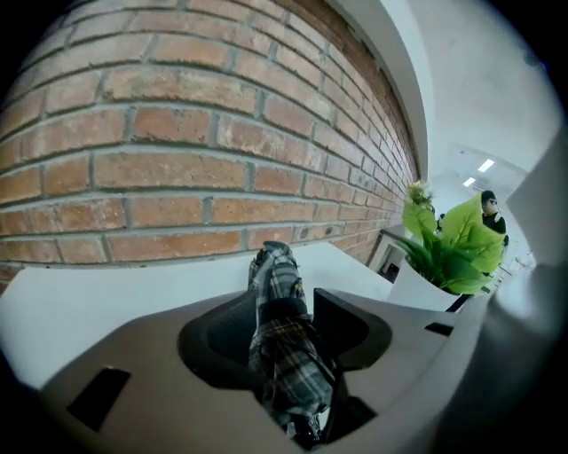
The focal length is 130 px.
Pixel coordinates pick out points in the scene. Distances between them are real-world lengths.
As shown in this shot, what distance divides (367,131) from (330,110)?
0.694 feet

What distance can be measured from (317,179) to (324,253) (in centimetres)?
20.9

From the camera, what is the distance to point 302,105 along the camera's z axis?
0.712ft

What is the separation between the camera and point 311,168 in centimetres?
29.7

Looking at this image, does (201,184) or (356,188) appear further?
(356,188)

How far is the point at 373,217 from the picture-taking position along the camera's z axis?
64.9 cm

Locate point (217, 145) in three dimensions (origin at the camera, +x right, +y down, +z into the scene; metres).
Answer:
(-0.105, -0.128, 0.180)

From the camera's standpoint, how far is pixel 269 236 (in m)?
0.311

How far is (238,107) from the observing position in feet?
0.549

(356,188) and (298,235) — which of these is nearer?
(298,235)

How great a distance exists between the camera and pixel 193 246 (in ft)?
0.736

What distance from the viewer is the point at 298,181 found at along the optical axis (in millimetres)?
294

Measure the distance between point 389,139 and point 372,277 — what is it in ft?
2.080

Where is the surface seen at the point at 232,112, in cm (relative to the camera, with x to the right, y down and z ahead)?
(-8.2, -18.2, 16.7)

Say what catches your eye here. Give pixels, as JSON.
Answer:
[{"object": "umbrella", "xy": [282, 346]}]

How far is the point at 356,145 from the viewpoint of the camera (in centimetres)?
35.5

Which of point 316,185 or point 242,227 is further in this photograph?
point 316,185

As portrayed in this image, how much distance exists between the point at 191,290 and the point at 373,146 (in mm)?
684
